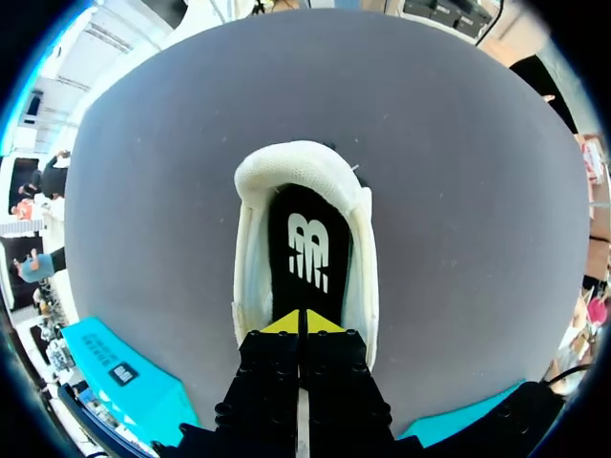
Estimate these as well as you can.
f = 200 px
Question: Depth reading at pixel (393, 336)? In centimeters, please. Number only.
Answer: 18.0

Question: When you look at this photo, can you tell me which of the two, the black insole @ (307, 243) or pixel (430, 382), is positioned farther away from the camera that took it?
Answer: pixel (430, 382)

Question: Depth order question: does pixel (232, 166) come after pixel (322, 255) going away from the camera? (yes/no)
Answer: Yes

